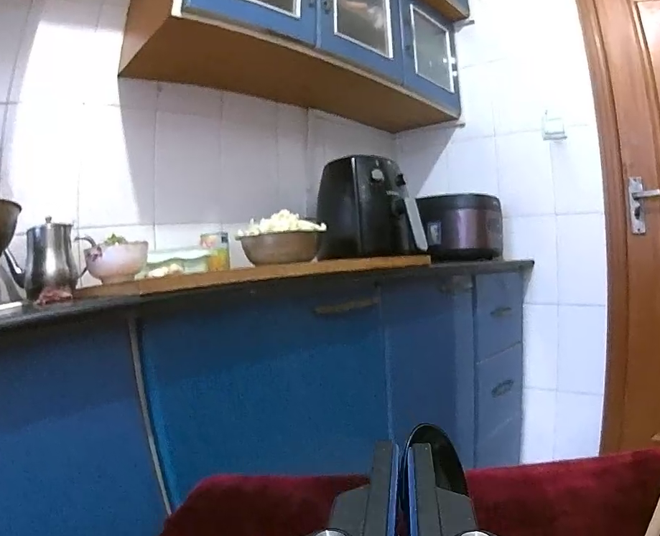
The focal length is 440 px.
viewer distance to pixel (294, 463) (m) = 0.65
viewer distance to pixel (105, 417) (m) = 0.45
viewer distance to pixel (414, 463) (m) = 0.10
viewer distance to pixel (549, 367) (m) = 1.32
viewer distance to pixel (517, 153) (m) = 1.38
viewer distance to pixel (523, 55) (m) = 1.34
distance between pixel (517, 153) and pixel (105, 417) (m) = 1.41
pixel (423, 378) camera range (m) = 0.92
